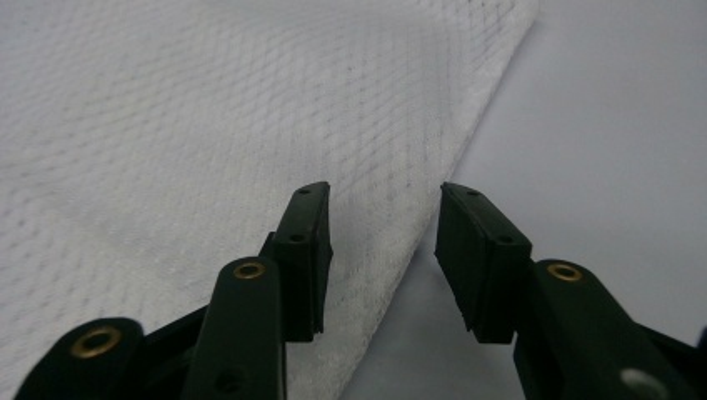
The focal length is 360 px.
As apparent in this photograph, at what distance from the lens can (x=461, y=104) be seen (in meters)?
0.143

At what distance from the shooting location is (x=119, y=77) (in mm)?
155

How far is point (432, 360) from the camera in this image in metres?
0.098

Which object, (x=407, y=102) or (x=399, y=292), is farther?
(x=407, y=102)

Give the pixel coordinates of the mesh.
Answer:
[165,165]

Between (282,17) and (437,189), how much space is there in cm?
12.2

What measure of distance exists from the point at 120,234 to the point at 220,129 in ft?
0.167

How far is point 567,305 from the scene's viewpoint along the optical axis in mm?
59

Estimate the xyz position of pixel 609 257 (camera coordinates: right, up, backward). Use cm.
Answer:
(8.0, -1.8, -11.2)

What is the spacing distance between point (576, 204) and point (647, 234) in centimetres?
2.3

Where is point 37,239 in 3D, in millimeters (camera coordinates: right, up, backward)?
(-102, -13, -117)

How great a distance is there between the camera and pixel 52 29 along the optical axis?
17.3cm

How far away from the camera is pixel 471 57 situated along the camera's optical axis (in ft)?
0.517

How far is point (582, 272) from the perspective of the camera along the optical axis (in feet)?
0.220

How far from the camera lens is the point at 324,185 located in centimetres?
9.6

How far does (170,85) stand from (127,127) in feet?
0.083

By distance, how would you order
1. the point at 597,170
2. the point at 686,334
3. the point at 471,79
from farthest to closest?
the point at 471,79 → the point at 597,170 → the point at 686,334
